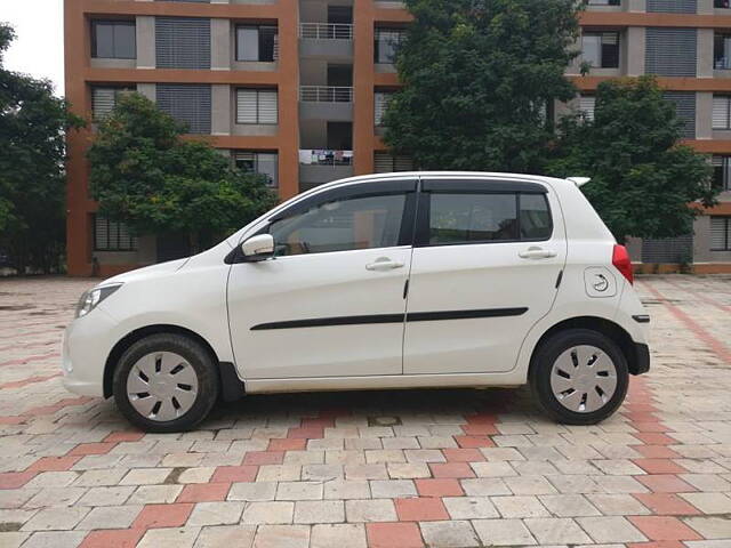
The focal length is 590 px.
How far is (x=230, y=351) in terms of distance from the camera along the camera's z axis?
4.32m

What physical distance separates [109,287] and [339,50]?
25.6 m

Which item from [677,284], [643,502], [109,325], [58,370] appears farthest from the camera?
[677,284]

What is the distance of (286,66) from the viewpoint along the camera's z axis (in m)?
26.8

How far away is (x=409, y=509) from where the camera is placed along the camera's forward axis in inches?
125

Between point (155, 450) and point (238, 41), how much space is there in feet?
87.5

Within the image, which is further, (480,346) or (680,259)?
(680,259)

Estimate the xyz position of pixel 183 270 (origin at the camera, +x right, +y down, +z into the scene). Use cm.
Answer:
(-136, -3, 440)

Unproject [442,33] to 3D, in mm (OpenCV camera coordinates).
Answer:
(3200, -9979, 24469)

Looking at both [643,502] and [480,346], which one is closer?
[643,502]

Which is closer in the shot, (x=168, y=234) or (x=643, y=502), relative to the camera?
(x=643, y=502)

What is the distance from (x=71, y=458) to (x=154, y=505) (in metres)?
1.07

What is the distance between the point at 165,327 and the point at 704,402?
15.6 ft

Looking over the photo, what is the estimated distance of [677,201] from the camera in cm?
2202

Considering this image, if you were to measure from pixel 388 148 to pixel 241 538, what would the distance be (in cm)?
2535

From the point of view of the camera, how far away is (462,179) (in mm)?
4672

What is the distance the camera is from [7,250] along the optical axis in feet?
108

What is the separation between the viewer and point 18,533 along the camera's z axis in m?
2.90

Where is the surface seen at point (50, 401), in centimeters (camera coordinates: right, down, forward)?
(-288, 116, 539)

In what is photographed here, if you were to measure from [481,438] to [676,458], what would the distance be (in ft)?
4.19

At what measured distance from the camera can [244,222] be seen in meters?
24.0

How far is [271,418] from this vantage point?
4777 millimetres

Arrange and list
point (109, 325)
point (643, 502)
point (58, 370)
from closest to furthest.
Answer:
point (643, 502)
point (109, 325)
point (58, 370)
